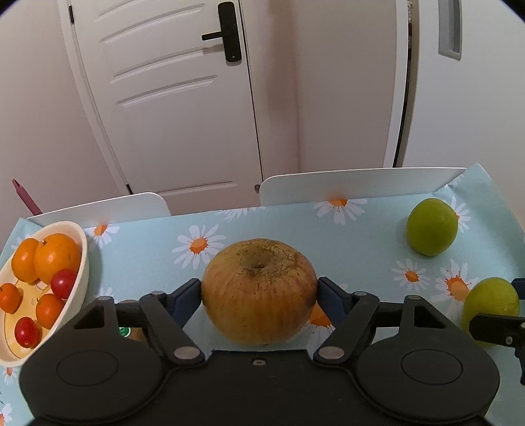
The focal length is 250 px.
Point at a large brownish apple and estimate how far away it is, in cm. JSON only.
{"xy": [259, 286], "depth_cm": 12.4}
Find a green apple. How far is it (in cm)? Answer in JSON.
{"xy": [432, 221], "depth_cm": 17.8}
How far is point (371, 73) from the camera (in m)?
0.284
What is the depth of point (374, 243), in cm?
21.8
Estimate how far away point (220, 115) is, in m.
1.033
